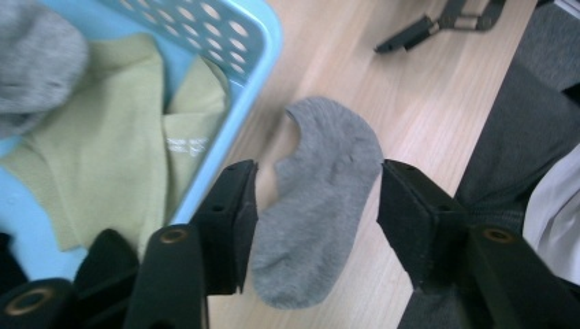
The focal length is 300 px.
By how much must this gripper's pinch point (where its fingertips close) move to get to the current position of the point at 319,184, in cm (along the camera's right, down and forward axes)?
(1.1, 0.7, 10.1)

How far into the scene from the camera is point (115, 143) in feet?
0.588

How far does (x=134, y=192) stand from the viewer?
0.182 meters

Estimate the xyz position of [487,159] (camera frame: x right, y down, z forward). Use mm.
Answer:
(231, -6, 345)

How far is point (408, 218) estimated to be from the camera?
0.274 feet

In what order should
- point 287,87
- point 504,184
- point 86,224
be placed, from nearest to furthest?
point 86,224, point 287,87, point 504,184

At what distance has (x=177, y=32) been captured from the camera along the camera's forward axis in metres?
0.178

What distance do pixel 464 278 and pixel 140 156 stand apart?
170 mm

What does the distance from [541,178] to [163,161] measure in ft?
1.304

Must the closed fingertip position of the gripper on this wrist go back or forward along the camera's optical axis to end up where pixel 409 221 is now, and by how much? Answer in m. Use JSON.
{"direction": "back", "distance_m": 0.031}

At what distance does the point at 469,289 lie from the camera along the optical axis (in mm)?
66

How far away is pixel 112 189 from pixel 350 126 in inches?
6.35

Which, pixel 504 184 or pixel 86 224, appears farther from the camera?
pixel 504 184

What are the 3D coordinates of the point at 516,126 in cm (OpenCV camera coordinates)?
(25.5, -4.3, 33.2)

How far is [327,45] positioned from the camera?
8.65 inches

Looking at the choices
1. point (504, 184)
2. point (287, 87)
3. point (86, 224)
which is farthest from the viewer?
point (504, 184)

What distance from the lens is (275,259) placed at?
0.649ft

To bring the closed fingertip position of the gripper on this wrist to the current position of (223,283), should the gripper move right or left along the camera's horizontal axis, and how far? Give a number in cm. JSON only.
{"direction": "left", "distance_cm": 2.6}

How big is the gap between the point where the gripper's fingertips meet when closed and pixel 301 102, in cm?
9.8

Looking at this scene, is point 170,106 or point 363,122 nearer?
point 170,106

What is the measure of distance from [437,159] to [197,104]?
7.22 inches

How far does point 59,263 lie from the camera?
7.18 inches

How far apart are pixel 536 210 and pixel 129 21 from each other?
42.5 centimetres

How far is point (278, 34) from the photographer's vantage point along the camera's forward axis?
12.8cm

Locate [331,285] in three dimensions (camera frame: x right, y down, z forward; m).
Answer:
(0.029, 0.085, 0.208)

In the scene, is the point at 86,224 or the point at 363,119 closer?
the point at 86,224

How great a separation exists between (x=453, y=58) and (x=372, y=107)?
8.2 cm
